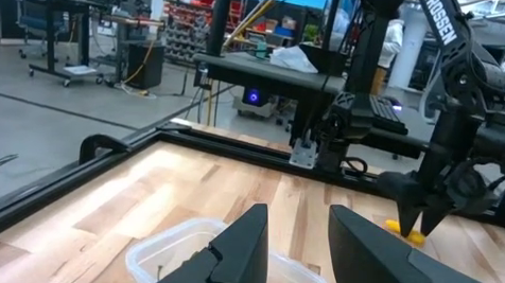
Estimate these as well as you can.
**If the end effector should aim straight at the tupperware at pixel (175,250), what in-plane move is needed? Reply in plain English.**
Needs 106 mm to the left and 154 mm down to point at the tupperware at pixel (175,250).

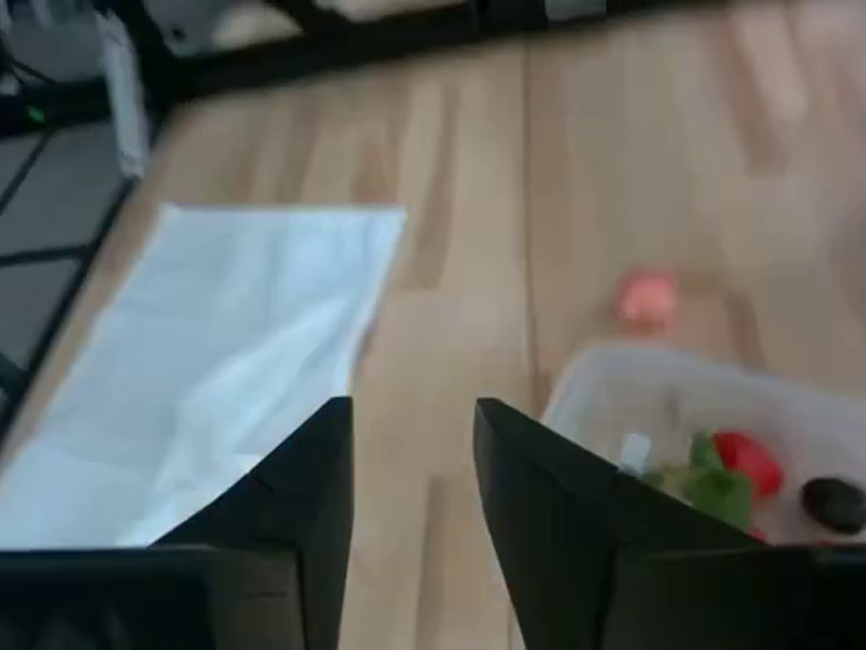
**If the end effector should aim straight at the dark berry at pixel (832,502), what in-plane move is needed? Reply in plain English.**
Needs 184 mm to the right and 101 mm down to point at the dark berry at pixel (832,502).

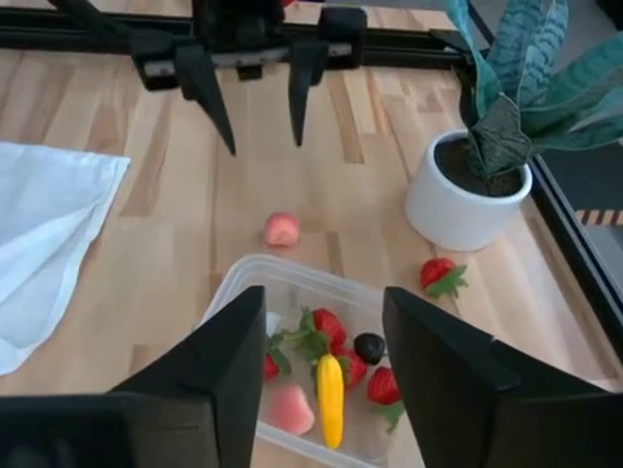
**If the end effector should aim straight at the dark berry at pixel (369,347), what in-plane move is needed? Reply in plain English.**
Needs 46 mm to the right and 139 mm down to point at the dark berry at pixel (369,347).

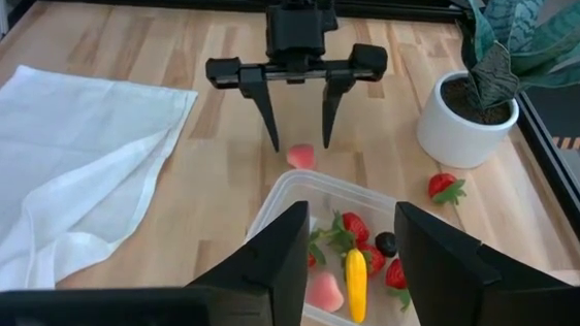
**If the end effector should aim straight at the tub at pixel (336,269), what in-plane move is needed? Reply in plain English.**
Needs 3 mm to the left and 154 mm down to point at the tub at pixel (336,269).

